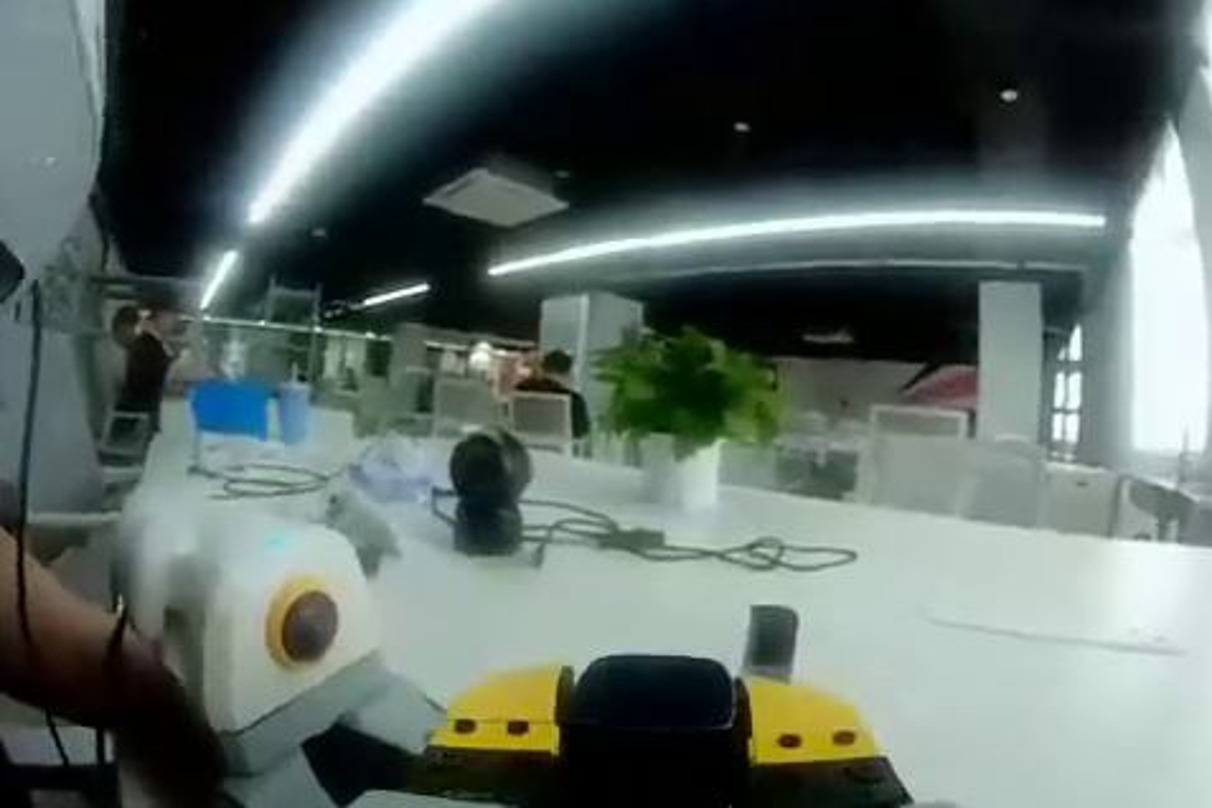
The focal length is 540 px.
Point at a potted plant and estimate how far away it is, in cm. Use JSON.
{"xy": [687, 395], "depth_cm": 87.8}
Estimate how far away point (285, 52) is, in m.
1.821
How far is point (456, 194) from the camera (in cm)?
361.6
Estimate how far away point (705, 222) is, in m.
4.153
